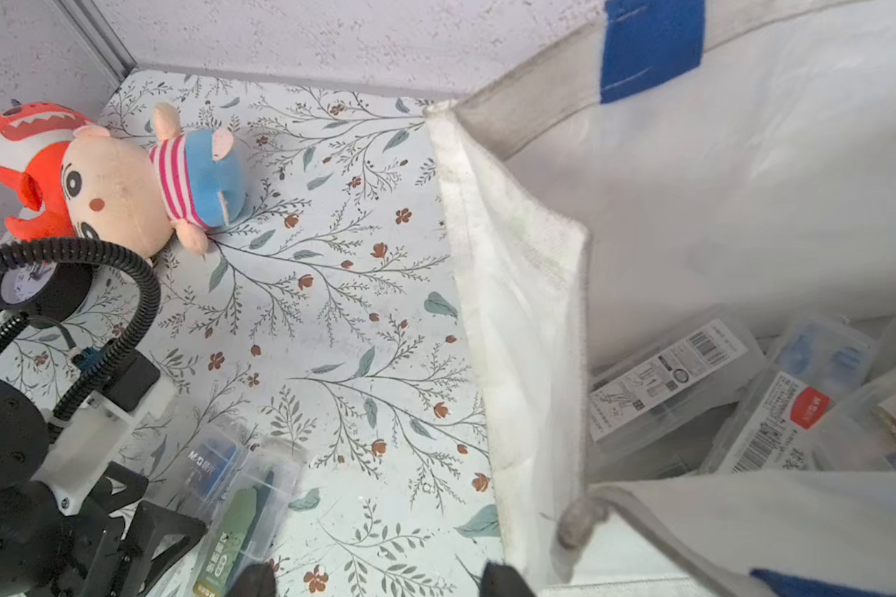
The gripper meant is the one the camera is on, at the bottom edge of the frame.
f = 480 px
Is the cream canvas bag near x=812, y=163 left or right of the gripper, and by how much?
Answer:
right 0.209 meters
If the hand keeps moving straight where it points, how far until the fingertips are level with the cream canvas bag near x=812, y=163?
Answer:
around 0.179 meters
Need the vertical delta between the gripper's pointing axis and the cream canvas bag near x=812, y=163 in tool coordinates.
Answer:
up 0.048 meters
